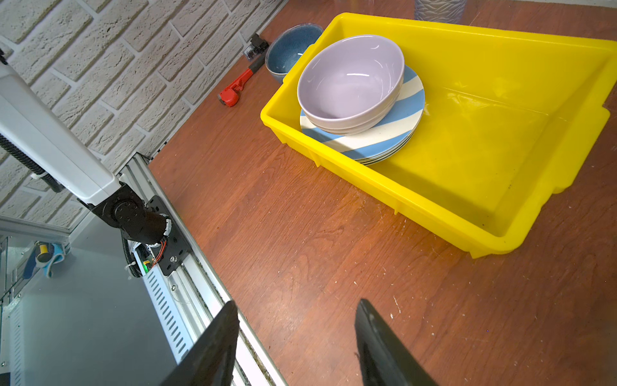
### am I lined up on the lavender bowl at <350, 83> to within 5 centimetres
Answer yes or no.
No

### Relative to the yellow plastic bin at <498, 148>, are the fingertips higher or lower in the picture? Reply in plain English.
The fingertips are lower in the picture.

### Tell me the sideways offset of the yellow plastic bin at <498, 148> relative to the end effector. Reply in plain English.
29.1 centimetres to the right to line up with the yellow plastic bin at <498, 148>.

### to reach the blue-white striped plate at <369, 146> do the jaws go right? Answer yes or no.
Yes

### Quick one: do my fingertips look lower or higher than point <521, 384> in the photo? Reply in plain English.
In the photo, the fingertips appear higher than point <521, 384>.

